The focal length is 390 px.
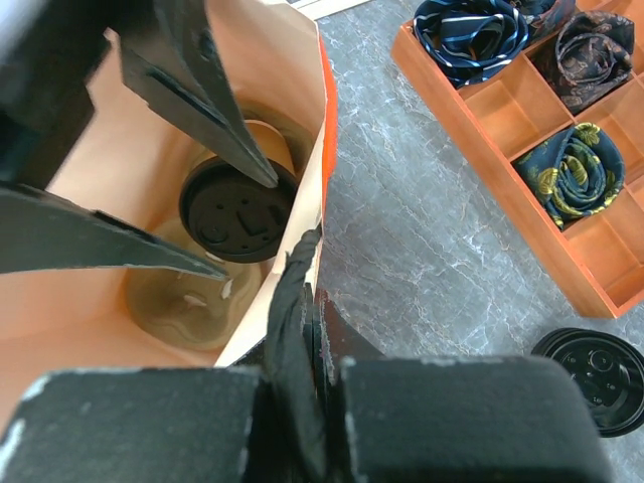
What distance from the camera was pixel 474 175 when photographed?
1.377 feet

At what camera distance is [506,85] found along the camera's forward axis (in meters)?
0.43

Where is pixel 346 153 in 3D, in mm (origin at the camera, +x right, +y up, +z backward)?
(28, 94, -418)

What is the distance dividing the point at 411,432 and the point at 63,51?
121mm

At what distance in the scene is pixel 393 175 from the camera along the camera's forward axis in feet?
1.37

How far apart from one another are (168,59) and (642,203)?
48.8 centimetres

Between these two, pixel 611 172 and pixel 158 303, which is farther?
pixel 611 172

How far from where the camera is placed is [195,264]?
0.16 metres

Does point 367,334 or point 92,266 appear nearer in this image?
point 92,266

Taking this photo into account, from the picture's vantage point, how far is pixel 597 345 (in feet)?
1.16

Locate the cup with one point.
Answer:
(236, 213)

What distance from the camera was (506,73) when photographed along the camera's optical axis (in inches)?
16.48

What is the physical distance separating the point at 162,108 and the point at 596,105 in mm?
417

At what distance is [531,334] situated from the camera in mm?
396

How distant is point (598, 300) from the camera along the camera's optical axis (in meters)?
0.36

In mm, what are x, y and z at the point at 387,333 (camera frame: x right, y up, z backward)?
(67, -90, -390)

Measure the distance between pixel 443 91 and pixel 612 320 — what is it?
0.29 m

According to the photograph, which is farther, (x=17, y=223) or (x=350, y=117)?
(x=350, y=117)
